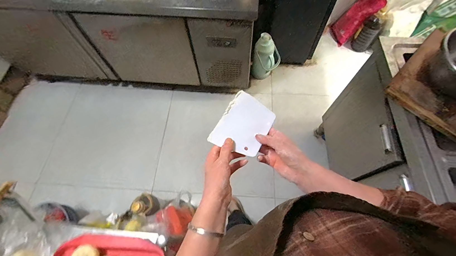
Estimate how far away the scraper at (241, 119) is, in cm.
43.0
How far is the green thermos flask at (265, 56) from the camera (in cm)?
158.1
